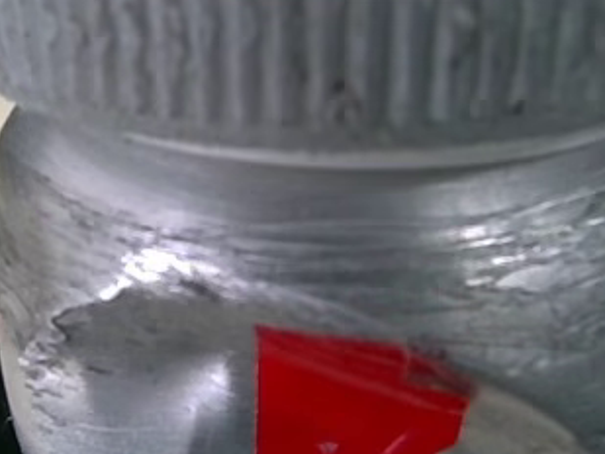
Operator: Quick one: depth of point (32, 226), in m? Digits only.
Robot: 0.055
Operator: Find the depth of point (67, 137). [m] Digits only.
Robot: 0.054
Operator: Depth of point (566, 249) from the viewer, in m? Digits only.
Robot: 0.056
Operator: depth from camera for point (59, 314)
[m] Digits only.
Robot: 0.053
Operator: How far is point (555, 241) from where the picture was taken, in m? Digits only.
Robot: 0.056
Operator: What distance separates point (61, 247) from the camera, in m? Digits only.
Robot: 0.054
